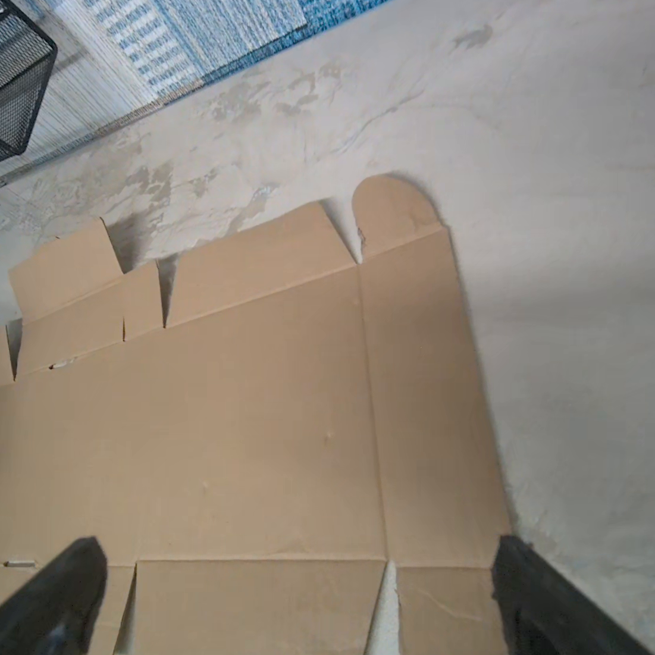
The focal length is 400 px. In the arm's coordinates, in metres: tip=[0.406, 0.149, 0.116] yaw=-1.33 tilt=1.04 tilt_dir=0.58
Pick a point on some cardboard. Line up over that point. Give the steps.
Cardboard: at (264, 445)
Spot straight below the gripper: (406, 562)
Offset right in the image ≈ -0.072 m
Offset up in the image ≈ 0.055 m
Image right, in the arm's axes = (cos(yaw), sin(yaw)) = (cos(-1.33), sin(-1.33)) = (0.238, -0.971)
Image up, in the arm's axes = (-sin(yaw), cos(yaw)) = (0.971, 0.238)
Move = offset right × image right + offset up × image up = -0.072 × (0.238, -0.971) + 0.055 × (0.971, 0.238) = (0.036, 0.083) m
Target = tip + move = (0.406, 0.149) + (0.036, 0.083) = (0.442, 0.232) m
Length of the move = √(0.036² + 0.083²) = 0.090 m
Lined up already (within 0.02 m)? 0.090 ≥ 0.02, so no
